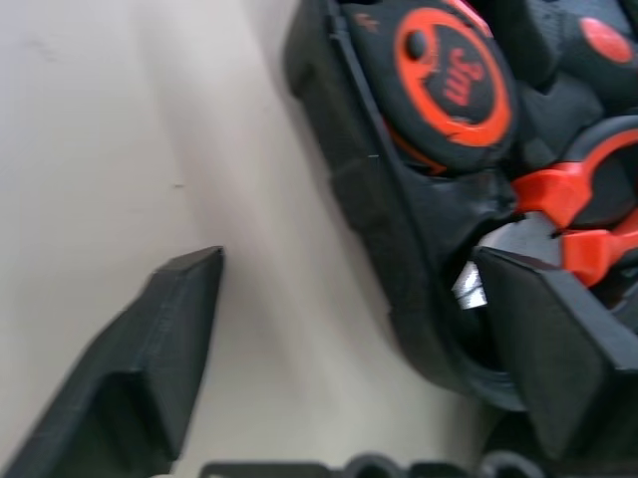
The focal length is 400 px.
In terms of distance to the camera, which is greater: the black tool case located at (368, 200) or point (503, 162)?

Point (503, 162) sits farther back.

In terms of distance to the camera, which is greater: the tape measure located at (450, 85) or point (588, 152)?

Point (588, 152) sits farther back.

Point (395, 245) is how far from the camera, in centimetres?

10.4 centimetres.

